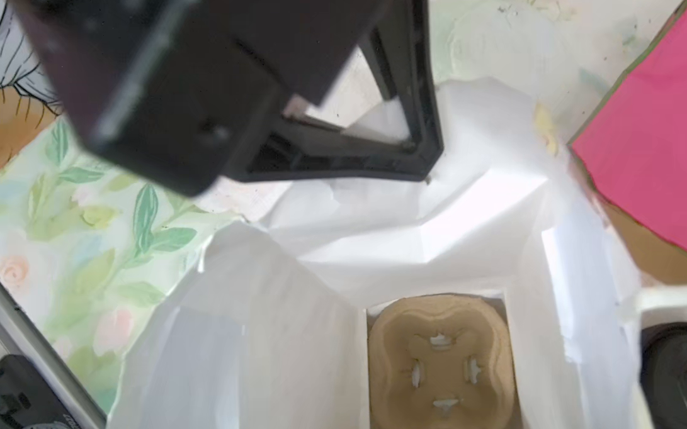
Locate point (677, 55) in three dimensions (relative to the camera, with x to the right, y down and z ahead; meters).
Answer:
(0.282, -0.126, 0.328)

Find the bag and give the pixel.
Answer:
(218, 362)

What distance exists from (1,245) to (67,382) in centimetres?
14.0

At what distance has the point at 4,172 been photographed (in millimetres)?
477

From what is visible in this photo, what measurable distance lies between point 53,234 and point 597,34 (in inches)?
21.40

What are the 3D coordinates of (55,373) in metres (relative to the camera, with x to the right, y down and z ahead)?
(-0.239, 0.129, 0.397)

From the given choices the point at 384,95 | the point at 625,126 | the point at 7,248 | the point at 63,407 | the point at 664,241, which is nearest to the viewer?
the point at 384,95

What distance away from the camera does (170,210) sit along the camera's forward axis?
42.6 cm

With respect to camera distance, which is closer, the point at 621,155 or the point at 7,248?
the point at 621,155

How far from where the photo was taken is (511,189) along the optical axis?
14.0cm

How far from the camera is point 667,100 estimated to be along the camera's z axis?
1.041 feet

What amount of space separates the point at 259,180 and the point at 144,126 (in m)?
0.042

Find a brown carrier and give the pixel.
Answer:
(441, 370)

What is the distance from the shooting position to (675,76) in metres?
0.323

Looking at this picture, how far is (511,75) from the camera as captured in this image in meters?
0.402

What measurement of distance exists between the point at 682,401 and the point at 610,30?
1.076ft

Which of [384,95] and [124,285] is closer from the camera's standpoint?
[384,95]

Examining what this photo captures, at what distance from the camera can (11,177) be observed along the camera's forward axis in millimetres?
473

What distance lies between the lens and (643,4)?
1.312 ft
